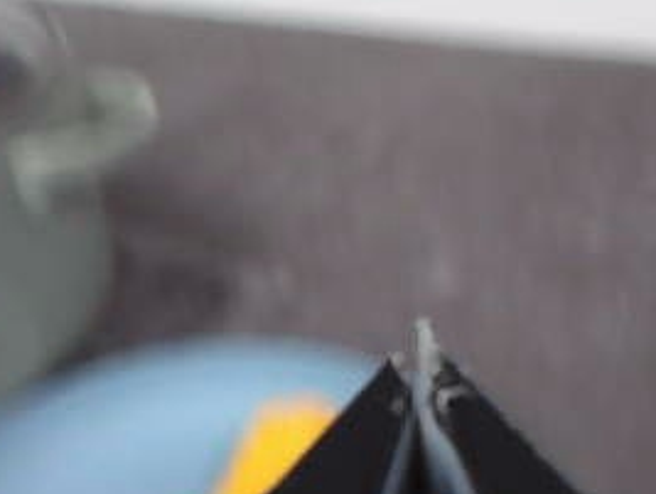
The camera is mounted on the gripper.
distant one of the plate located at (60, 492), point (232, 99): Point (232, 99).
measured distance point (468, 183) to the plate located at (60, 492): 28.7 centimeters.
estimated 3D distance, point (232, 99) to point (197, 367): 31.0 centimeters.
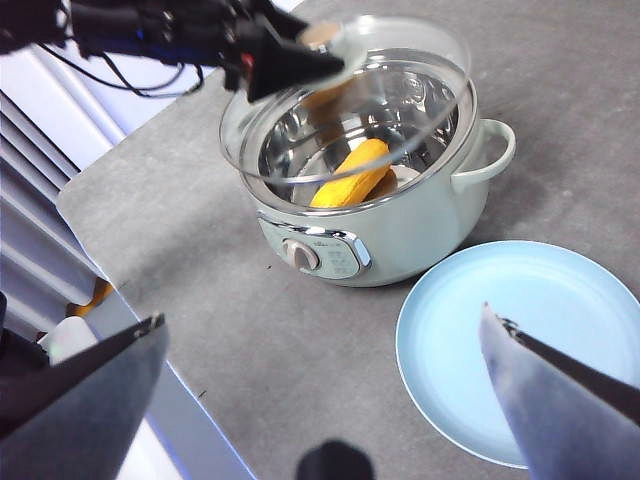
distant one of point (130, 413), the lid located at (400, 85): The lid located at (400, 85).
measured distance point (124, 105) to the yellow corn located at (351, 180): 122.4 centimeters.
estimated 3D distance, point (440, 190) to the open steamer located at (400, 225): 4.4 centimeters.
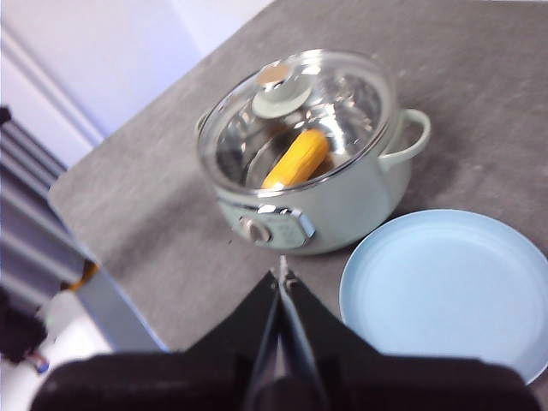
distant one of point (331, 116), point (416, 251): Point (331, 116).
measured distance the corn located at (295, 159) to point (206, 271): 19.5 centimeters.
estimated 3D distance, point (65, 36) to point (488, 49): 123.1 centimeters.
